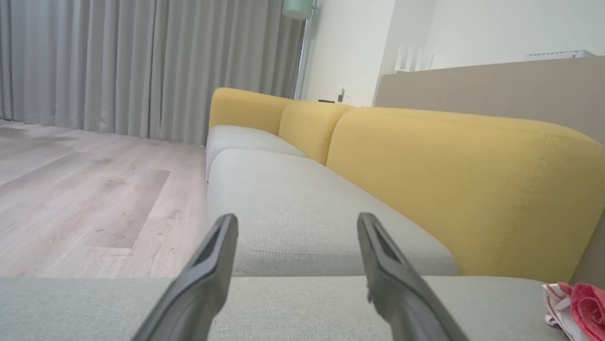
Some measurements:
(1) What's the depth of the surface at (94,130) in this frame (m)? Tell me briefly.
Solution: The camera is 3.15 m from the surface at (94,130).
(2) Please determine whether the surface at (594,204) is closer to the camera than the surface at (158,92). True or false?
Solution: true
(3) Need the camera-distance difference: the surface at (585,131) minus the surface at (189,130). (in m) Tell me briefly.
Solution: Estimated -2.60 m.
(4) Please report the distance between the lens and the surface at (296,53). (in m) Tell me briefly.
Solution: Depth: 3.62 m.
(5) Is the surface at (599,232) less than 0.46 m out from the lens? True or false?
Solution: false
